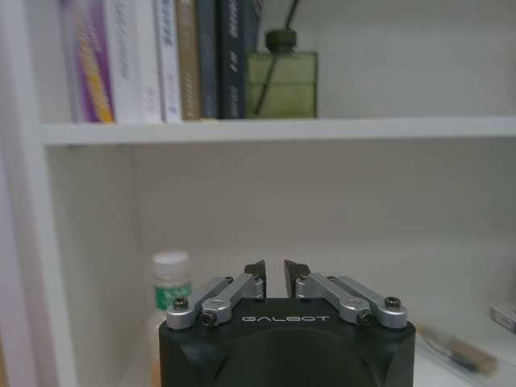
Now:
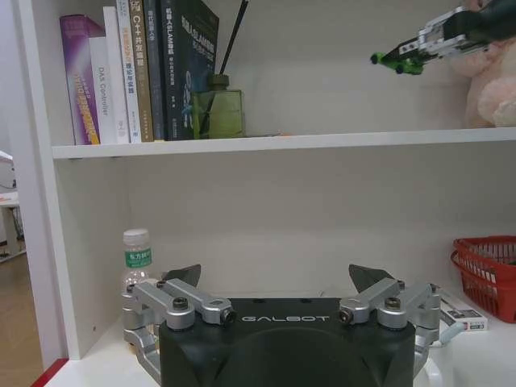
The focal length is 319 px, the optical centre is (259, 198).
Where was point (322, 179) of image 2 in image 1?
[387, 177]
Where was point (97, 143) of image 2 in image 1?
[111, 121]
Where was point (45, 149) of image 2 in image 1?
[31, 129]
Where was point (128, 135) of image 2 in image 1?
[161, 111]
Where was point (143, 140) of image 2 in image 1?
[184, 118]
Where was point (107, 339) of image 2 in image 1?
out of view
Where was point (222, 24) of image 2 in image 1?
out of view
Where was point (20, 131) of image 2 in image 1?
out of view
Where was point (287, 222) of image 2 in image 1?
[342, 230]
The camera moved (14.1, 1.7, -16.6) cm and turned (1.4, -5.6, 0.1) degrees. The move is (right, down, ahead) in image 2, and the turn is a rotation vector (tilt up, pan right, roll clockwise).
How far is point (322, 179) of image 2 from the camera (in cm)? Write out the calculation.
In image 1: (387, 177)
Lens distortion: small
Without the rotation = (387, 177) rotated by (-1.4, 5.6, -0.1) degrees = (425, 184)
Disparity in x = 425 - 322 = 103 px
Pixels from centre = 425 - 259 = 166 px
Depth = (focal length * move right - pixels from centre * move ahead) / disparity = (319 * 14.1 - 166 * (-16.6)) / 103 = (4497.9 - (-2755.6)) / 103 = 7253.5 / 103 = 70.4 cm
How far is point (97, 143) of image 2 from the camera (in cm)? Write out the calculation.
In image 1: (111, 121)
Lens distortion: small
Without the rotation = (111, 121) rotated by (-1.4, 5.6, -0.1) degrees = (148, 132)
Disparity in x = 148 - 97 = 51 px
Pixels from centre = 148 - 259 = -111 px
Depth = (focal length * move right - pixels from centre * move ahead) / disparity = (319 * 14.1 - (-111) * (-16.6)) / 51 = (4497.9 - 1842.6) / 51 = 2655.3 / 51 = 52.1 cm
